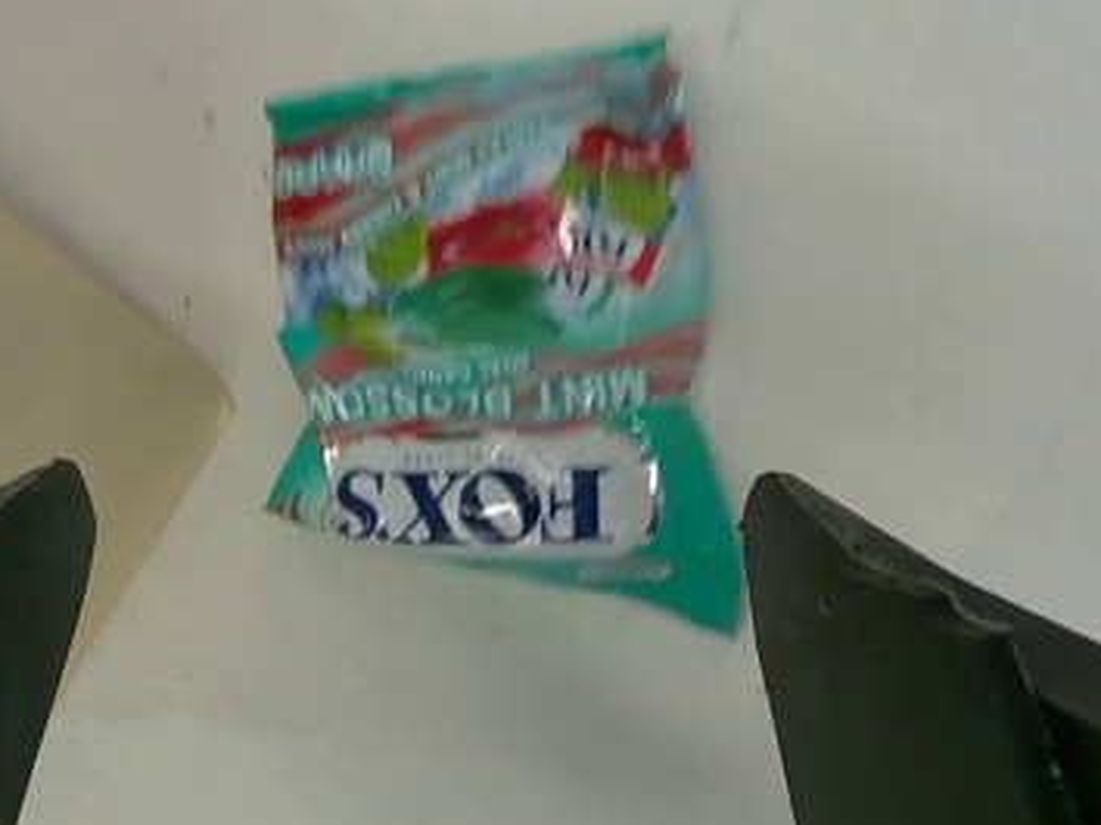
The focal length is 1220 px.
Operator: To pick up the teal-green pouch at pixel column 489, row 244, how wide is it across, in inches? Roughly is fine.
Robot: 4 in.
